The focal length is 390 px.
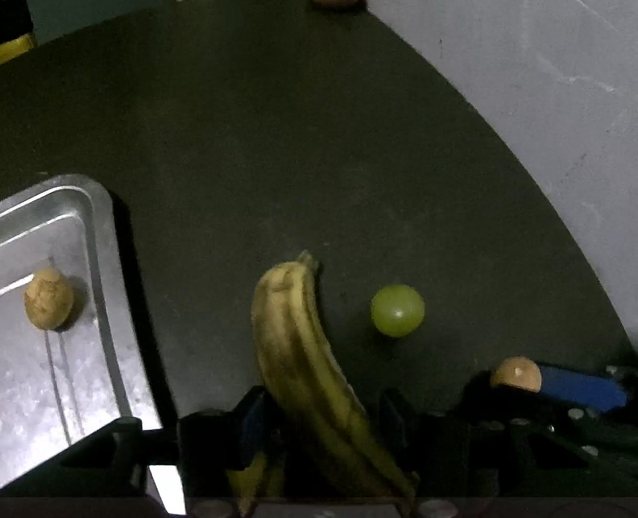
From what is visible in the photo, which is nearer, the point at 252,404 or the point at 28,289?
the point at 252,404

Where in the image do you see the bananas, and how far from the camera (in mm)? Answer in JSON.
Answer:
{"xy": [306, 361], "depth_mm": 146}

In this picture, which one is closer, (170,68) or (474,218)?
(474,218)

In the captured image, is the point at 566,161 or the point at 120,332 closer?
the point at 120,332

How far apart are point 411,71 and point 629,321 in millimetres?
283

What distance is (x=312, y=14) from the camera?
349mm

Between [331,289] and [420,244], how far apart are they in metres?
0.063

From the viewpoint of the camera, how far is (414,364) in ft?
0.604

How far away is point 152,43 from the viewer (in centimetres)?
29.2

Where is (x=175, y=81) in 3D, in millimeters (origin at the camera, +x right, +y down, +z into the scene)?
(-112, -144, 264)

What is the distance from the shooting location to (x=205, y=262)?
0.638 ft

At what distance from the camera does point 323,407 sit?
0.138 metres

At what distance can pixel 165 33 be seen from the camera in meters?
0.302

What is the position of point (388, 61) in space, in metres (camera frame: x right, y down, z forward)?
(0.063, -0.187, 0.319)

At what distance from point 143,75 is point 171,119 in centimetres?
7.2

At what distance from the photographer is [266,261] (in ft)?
0.656

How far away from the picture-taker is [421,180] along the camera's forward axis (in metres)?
0.246

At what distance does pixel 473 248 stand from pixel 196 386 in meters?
0.179
